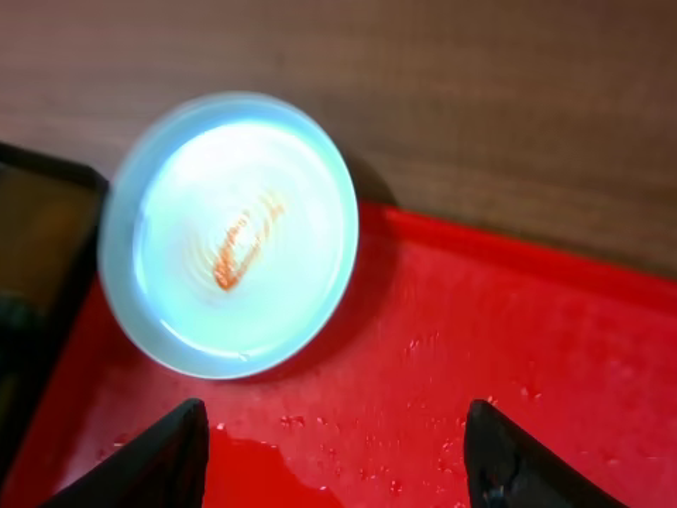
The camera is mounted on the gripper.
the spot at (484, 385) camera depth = 26.1 centimetres
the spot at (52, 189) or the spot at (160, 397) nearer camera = the spot at (160, 397)
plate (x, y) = (227, 232)
